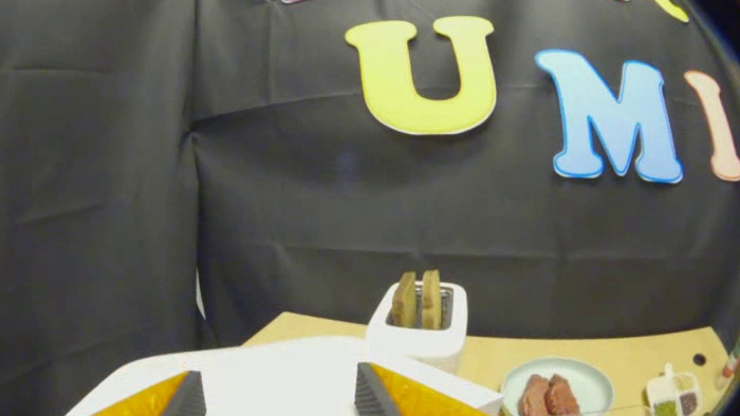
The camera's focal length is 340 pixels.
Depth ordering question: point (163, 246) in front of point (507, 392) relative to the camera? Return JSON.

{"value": false}

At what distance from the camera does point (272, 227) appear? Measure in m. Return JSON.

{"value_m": 0.863}

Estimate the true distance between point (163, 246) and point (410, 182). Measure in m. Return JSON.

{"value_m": 0.678}

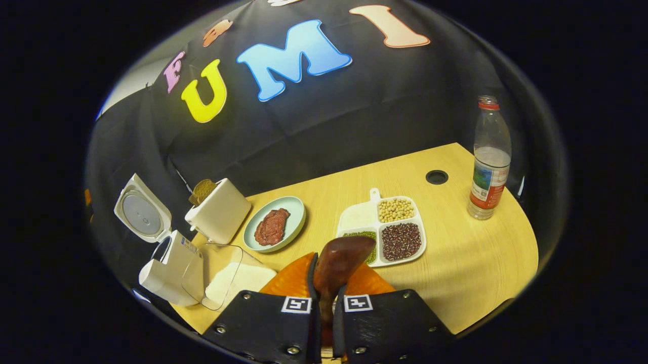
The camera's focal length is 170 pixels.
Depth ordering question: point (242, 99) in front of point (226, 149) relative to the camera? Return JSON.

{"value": true}

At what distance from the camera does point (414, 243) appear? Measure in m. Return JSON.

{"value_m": 0.213}

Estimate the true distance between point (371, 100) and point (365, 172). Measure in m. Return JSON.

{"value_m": 0.244}

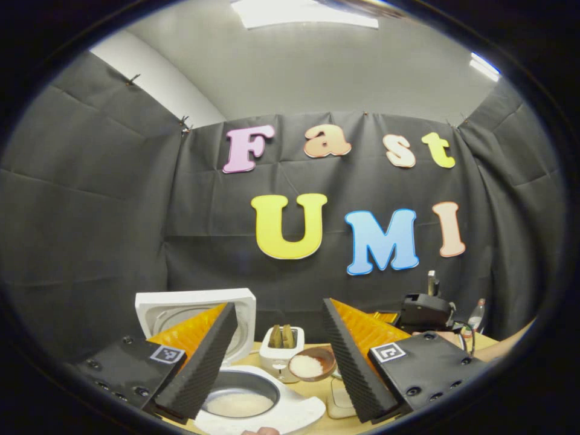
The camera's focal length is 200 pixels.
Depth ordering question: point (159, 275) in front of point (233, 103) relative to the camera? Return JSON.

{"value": true}

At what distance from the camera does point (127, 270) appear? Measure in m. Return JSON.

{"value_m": 0.622}

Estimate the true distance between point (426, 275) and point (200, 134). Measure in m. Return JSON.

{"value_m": 1.642}

